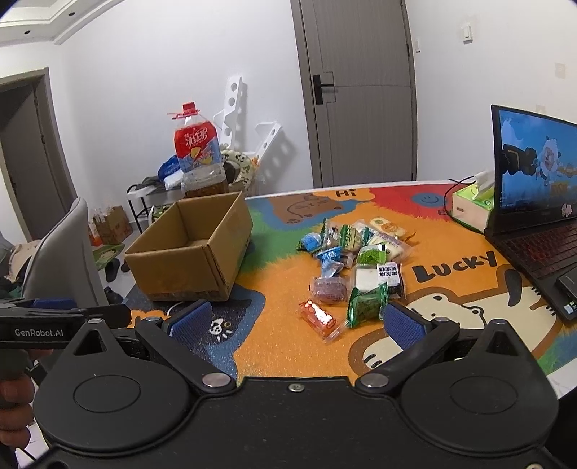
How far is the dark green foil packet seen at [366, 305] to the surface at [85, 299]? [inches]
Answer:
Close to 25.8 inches.
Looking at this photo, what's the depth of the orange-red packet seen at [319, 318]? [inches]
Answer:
Somewhere near 12.3 inches.
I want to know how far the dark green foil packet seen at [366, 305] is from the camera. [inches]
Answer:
The dark green foil packet seen at [366, 305] sits about 12.2 inches away.
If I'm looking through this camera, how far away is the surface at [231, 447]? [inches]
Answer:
I'd estimate 1.4 inches.
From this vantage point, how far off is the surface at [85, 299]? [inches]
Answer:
20.3 inches.
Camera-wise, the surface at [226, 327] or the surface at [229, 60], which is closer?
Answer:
That would be the surface at [226, 327].
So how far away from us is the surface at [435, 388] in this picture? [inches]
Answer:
Maybe 1.9 inches.
